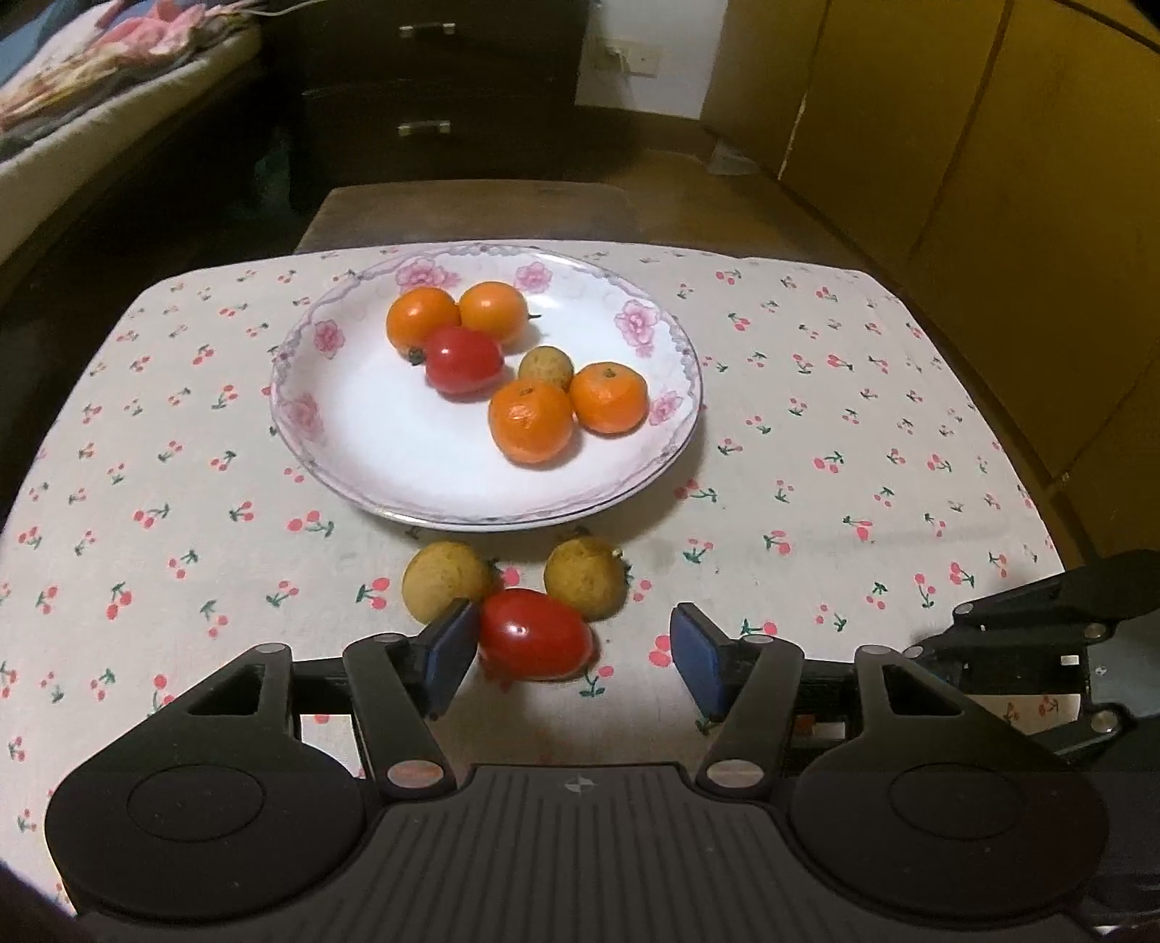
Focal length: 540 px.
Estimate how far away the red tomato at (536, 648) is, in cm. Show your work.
Actual size: about 2.8 cm
Endpoints: (536, 592), (536, 680)
Apparent size = 680 - 592 = 88 px
Distance from the camera = focal length * actual size / apparent size = 540 * 2.8 / 88 = 17.2 cm
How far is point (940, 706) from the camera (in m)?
0.07
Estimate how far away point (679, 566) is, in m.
0.21
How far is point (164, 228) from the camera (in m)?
0.39
